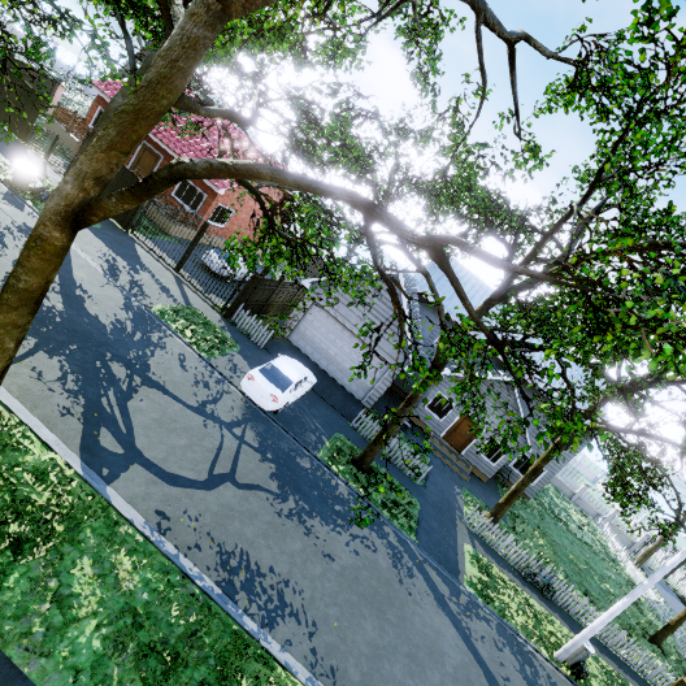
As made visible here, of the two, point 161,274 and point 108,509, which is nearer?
point 108,509

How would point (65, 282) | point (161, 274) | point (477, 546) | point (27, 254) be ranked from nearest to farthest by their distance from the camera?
1. point (27, 254)
2. point (65, 282)
3. point (477, 546)
4. point (161, 274)

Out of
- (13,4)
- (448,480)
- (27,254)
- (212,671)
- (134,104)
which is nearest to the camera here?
(134,104)

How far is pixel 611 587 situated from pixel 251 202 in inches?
1301

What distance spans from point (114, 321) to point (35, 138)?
16497 mm

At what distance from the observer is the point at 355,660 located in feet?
28.7

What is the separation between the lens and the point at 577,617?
55.9 ft

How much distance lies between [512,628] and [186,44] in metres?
17.5

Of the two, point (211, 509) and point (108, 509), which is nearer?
point (108, 509)

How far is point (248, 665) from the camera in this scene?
722 cm

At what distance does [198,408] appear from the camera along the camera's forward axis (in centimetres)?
1277

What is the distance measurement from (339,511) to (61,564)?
781 centimetres

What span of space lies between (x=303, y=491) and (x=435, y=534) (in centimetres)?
625

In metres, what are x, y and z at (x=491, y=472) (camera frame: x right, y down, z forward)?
(8.87, 7.72, 24.03)

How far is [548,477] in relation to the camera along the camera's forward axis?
85.5 feet

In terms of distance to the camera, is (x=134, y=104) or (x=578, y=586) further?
(x=578, y=586)

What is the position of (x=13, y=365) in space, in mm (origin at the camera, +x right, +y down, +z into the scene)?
(-7399, 538, 9735)

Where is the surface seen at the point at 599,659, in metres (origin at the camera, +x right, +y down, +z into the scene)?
(10.16, 12.52, 15.51)

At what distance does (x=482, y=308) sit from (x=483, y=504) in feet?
40.0

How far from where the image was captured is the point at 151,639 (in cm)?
656

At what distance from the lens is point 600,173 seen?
9376 millimetres

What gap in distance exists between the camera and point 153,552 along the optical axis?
7978 millimetres

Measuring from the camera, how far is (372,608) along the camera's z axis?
33.9 feet
